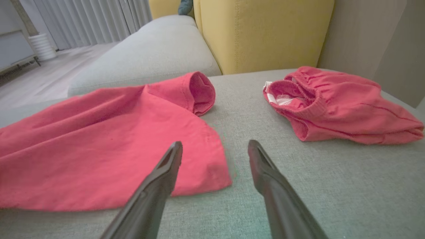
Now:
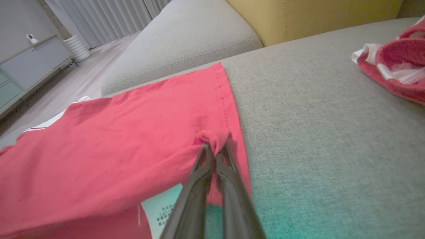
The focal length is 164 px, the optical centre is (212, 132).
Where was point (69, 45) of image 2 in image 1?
[34, 43]
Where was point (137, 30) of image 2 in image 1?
[113, 40]
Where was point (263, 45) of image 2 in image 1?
[222, 73]
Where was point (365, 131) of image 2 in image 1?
[252, 130]
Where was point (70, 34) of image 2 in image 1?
[37, 32]
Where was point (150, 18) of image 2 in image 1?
[129, 32]
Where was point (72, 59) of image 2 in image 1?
[35, 57]
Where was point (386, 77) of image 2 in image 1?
[269, 101]
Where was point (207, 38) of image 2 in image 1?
[175, 61]
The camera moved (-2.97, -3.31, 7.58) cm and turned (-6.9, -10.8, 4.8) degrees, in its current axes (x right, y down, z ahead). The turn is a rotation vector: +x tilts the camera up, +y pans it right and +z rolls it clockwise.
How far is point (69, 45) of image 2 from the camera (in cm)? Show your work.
Match in image 1: (34, 43)
Lens distortion: too large to triangulate
Depth ≈ 257.6 cm
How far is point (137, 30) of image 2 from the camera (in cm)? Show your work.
Match in image 1: (113, 40)
Lens distortion: small
Corrected for the turn = (113, 40) rotated by (6.9, 10.8, -4.8) degrees = (138, 30)
Parallax in x = 138 − 137 = 1 px, too small to triangulate
Depth ≈ 323.4 cm
